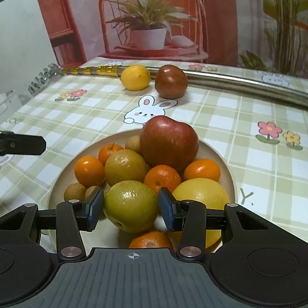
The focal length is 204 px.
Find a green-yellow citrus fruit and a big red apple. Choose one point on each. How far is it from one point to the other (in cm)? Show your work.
Green-yellow citrus fruit: pixel (131, 205), depth ≈ 13.5 cm
Big red apple: pixel (168, 142), depth ≈ 20.2 cm
Gap across the image ≈ 5.7 cm
Depth gap = 20.2 - 13.5 = 6.7 cm
Distance = √(gap across the image² + depth gap²) = √(5.7² + 6.7²) = 8.8 cm
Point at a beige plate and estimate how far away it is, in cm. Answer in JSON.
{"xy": [223, 165], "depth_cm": 19.8}
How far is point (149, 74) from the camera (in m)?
0.395
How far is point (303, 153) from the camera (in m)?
0.209
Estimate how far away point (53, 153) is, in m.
0.314
